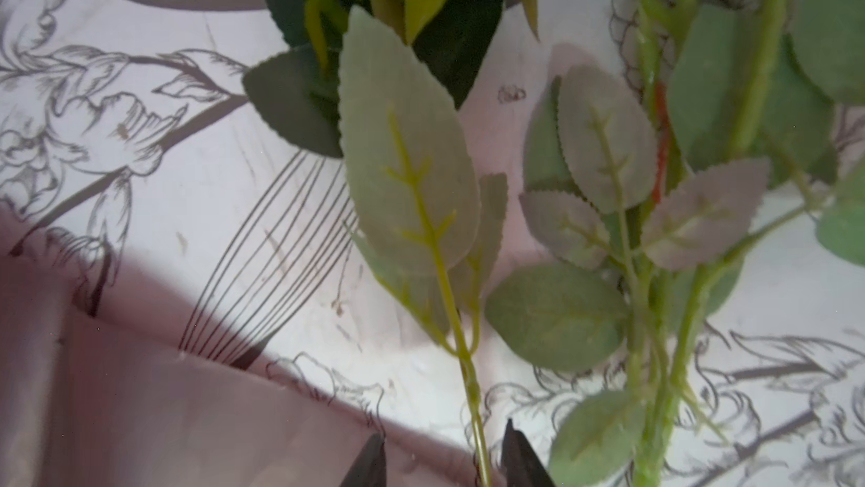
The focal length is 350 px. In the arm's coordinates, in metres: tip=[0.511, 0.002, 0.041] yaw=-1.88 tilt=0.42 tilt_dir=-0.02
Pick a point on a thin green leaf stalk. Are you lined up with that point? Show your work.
Thin green leaf stalk: pixel (474, 397)
Where the gripper would land: (448, 404)
Error right in the picture ≈ 0.009 m
Error up in the picture ≈ 0.005 m
Picture right, in the arm's axes = (cos(yaw), sin(yaw)) = (cos(-1.88), sin(-1.88)) = (-0.304, -0.953)
Picture up, in the arm's axes = (-sin(yaw), cos(yaw)) = (0.953, -0.304)
Move = error right * picture right + error up * picture up = 0.009 * (-0.304, -0.953) + 0.005 * (0.953, -0.304) = (0.002, -0.010) m
New position = tip + move = (0.511, 0.002) + (0.002, -0.010) = (0.513, -0.008) m
Distance to move = sqrt(0.002^2 + (-0.010)^2) = 0.010 m
Lined up (within 0.02 m)? 0.010 < 0.02, so yes
